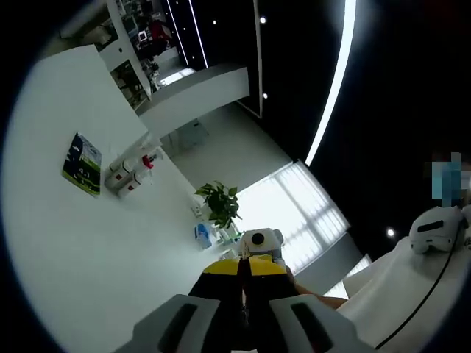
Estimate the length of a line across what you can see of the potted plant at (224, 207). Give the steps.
Real span: about 32.4 cm
Edges: (213, 185), (232, 222)
Span in pixels = sqrt((232 - 213)^2 + (222 - 185)^2) = 42 px
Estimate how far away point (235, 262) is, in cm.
9.7
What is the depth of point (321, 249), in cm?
222.4
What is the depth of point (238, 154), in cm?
300.6
